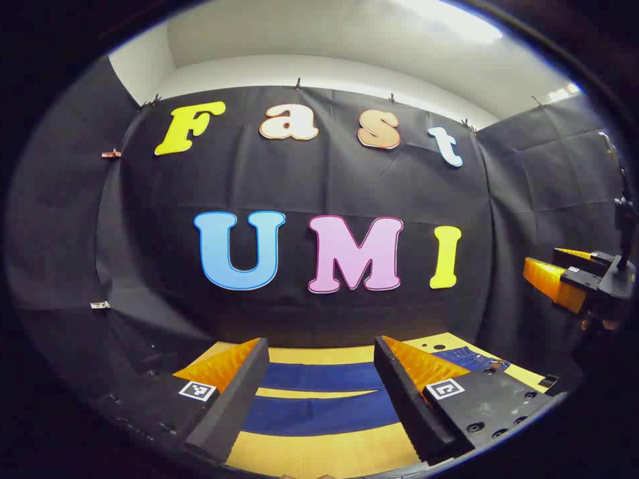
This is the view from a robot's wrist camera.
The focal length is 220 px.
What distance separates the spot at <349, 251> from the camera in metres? ~0.809m
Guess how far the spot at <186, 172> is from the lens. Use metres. ~0.731m
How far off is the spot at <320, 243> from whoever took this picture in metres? ~0.804m
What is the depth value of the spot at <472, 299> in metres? ~0.858m
